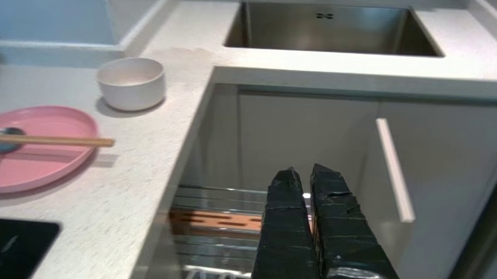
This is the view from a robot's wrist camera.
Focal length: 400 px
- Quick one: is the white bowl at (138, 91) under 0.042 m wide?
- No
